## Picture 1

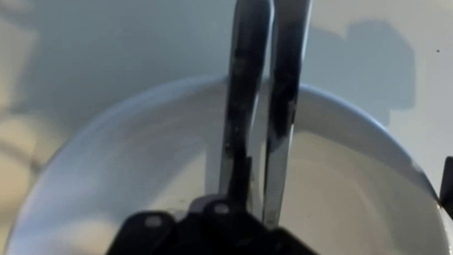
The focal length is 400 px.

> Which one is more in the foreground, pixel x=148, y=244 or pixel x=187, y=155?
pixel x=148, y=244
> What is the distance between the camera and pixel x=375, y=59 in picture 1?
0.205 metres
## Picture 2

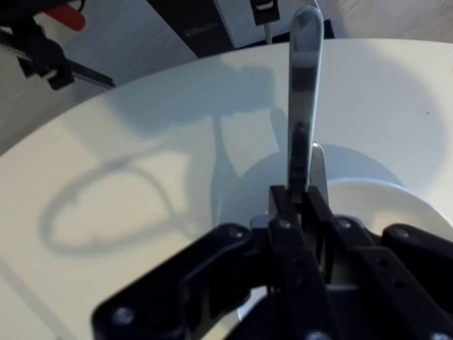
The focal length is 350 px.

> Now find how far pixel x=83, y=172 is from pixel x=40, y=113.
0.978 metres
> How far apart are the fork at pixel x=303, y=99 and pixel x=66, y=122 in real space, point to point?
0.260 metres
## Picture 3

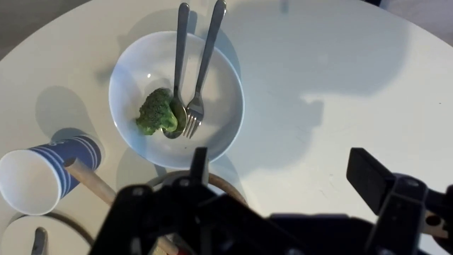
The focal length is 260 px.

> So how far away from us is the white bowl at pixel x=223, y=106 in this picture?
0.379 metres
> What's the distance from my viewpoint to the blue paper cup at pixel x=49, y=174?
0.322 metres
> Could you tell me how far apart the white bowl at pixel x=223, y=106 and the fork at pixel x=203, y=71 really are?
0.059 metres
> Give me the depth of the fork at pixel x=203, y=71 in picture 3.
0.352 metres
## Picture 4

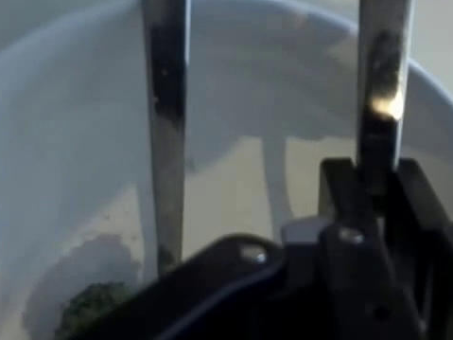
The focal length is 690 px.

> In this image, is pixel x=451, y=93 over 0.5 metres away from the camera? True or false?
false
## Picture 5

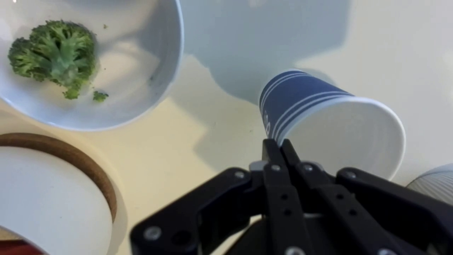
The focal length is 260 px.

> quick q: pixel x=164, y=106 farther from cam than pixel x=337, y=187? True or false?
true
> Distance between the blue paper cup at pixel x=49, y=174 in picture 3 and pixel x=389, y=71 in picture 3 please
0.453 metres
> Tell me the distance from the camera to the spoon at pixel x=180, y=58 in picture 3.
0.347 metres
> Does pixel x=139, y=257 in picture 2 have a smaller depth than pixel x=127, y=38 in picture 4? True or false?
false
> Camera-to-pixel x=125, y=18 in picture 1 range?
0.202 metres
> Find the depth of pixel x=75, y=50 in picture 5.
0.236 metres
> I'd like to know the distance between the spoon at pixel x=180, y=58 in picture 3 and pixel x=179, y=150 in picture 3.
0.141 metres
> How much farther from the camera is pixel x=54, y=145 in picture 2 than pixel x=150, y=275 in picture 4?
0.110 metres
